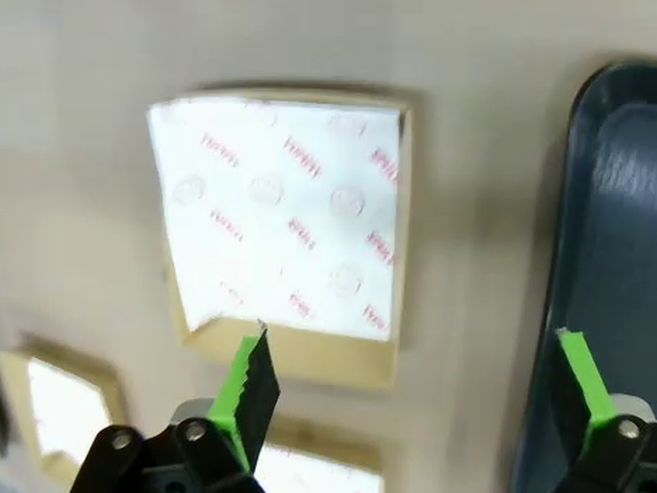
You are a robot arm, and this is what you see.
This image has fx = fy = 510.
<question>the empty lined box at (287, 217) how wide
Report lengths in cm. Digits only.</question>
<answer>13.2</answer>
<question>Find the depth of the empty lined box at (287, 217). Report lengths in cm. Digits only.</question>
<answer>27.5</answer>
